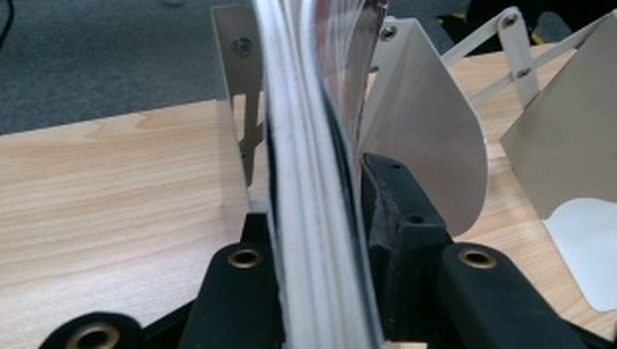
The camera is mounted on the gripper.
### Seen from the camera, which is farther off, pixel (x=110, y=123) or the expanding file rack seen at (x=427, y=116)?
pixel (x=110, y=123)

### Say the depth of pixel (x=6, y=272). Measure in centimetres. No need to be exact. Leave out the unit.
27

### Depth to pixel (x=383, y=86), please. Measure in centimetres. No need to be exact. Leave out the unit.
25

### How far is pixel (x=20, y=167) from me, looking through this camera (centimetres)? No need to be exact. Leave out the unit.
31

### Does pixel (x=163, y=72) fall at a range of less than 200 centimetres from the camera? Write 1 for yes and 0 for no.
1

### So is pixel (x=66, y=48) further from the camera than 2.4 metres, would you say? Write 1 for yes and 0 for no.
0

